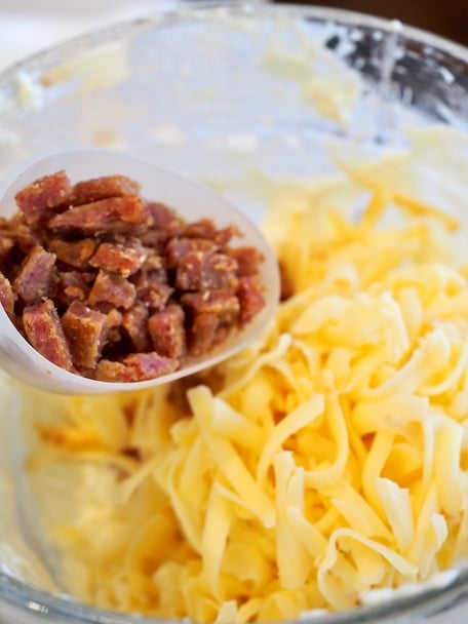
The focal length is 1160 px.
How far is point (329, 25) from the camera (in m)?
0.281
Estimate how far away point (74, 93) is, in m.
0.281
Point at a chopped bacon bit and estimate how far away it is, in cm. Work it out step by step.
Location: (103, 217)
Opposite edges: (48, 224), (147, 210)
Apparent size = √((147 - 48)² + (224 - 210)²) = 100 px
Real size ≈ 1.9 cm
Depth = focal length × real size / apparent size = 1160 × 1.9 / 100 = 22.0 cm
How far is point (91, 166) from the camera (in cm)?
23.9
